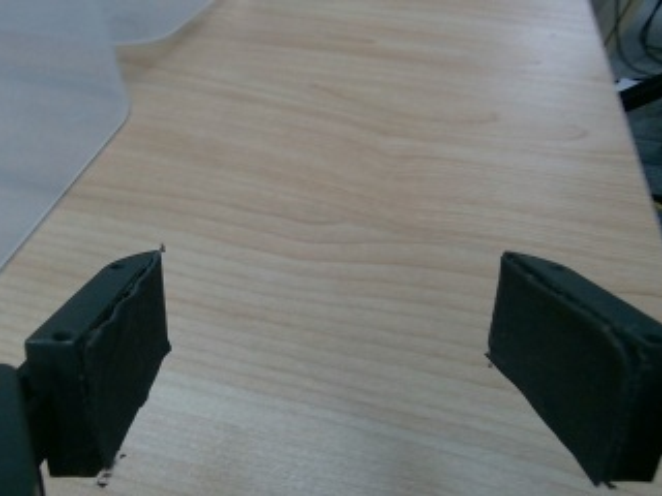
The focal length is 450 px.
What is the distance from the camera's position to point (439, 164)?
0.232 metres

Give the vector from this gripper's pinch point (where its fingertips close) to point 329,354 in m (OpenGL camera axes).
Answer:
(0.001, -0.032, -0.049)

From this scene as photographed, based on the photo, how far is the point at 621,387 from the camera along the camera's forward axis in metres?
0.069

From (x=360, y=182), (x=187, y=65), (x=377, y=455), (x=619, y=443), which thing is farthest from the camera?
(x=187, y=65)

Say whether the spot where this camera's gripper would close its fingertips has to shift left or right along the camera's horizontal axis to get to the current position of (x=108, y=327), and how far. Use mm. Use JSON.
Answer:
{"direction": "left", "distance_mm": 33}

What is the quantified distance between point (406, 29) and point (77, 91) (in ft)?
0.729

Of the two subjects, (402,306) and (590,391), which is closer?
(590,391)

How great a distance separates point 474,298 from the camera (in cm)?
18.3

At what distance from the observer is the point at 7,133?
0.716 feet

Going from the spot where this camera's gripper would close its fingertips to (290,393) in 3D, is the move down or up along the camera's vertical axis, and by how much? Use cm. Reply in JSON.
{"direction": "down", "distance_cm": 4.3}

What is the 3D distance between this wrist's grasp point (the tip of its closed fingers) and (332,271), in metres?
0.072

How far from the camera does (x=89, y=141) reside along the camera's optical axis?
0.721ft

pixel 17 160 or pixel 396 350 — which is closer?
pixel 396 350

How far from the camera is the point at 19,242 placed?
178 millimetres

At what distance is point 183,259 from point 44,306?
5.5 cm

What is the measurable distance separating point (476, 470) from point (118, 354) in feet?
0.389

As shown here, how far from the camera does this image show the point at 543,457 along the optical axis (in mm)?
147

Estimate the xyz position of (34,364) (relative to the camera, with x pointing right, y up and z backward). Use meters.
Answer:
(-0.042, -0.017, -0.060)

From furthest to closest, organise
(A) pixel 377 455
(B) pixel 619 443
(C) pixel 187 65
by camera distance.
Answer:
(C) pixel 187 65, (A) pixel 377 455, (B) pixel 619 443

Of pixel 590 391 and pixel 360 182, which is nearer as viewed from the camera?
pixel 590 391

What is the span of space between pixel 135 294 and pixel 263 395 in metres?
0.085

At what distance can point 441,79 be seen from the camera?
28.2 centimetres

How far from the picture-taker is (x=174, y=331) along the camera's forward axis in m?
0.161

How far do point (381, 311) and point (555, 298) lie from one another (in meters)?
0.097

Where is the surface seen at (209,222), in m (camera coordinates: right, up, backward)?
(-0.054, 0.011, -0.196)

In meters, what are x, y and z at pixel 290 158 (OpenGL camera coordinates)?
(-0.021, 0.045, -0.226)

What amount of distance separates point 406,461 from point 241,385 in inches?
2.29
